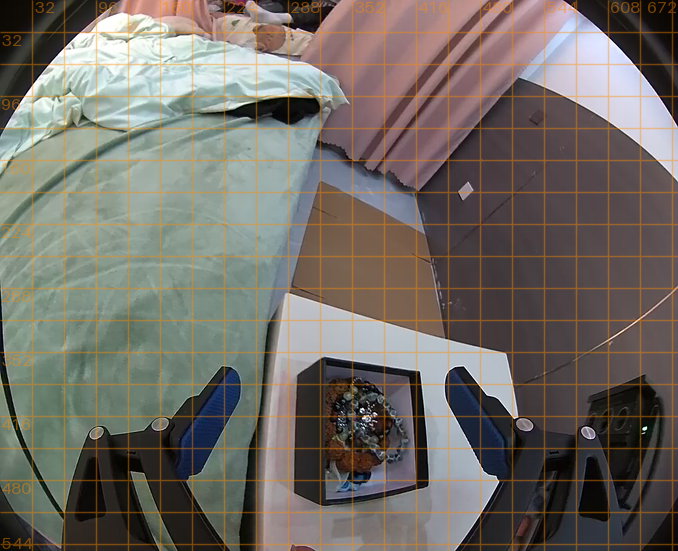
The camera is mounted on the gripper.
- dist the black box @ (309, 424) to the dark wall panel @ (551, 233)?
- 99.5 cm
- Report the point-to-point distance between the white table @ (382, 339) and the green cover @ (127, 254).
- 31.0 cm
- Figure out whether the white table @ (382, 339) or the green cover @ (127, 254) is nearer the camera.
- the green cover
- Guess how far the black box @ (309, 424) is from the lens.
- 18.6 cm
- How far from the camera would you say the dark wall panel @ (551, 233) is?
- 69.8 cm
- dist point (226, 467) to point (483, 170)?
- 150.5 cm
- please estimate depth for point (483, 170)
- 111.6 cm
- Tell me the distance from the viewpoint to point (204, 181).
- 30.4 cm
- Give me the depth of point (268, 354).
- 25.8 cm
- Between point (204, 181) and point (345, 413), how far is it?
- 34.1 cm
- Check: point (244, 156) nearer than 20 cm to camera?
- nope
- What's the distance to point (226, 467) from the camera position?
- 16.5 cm
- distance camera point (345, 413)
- 21.7 cm
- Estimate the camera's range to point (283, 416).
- 21.3 cm
